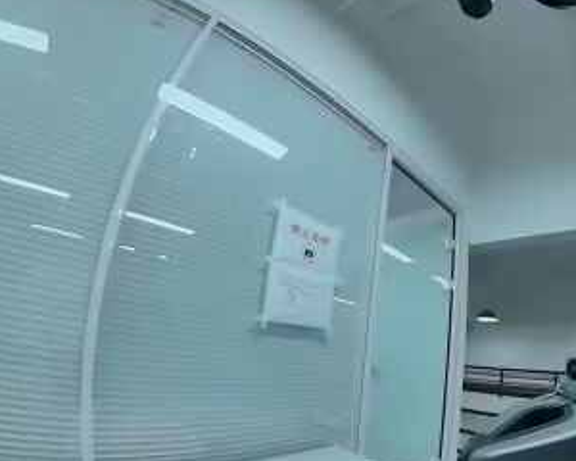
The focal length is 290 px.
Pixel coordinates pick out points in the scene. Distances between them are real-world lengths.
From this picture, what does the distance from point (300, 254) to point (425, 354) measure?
3.683 ft

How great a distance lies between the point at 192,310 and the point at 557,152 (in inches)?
103.27

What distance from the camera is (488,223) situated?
1.962 meters

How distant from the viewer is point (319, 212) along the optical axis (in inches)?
51.69

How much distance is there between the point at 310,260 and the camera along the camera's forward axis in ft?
3.981

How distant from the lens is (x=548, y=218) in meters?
1.570

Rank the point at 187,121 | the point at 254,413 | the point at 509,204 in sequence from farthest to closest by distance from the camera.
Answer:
1. the point at 509,204
2. the point at 187,121
3. the point at 254,413

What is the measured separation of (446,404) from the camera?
1.553m

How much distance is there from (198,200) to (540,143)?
248.2 centimetres

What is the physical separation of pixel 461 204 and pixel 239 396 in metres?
2.087

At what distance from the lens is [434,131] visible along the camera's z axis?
205.4 centimetres

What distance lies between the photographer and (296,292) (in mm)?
1145

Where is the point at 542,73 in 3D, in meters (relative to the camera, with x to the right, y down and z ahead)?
(1.912, -1.504, 1.803)

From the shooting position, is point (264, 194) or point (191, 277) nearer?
point (191, 277)

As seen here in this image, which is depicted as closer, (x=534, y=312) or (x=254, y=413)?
(x=254, y=413)

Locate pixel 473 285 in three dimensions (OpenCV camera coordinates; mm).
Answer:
(3702, 973, 5004)

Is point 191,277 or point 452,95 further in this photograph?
point 452,95

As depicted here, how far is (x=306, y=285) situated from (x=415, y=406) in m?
1.106

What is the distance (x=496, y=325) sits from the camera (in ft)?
15.724

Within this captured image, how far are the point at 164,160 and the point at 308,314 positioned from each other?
0.752 meters

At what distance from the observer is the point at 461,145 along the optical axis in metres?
2.289

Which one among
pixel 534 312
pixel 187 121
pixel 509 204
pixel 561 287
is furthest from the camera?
pixel 534 312

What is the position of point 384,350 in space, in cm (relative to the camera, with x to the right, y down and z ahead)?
(49.3, 63.3, 139.3)
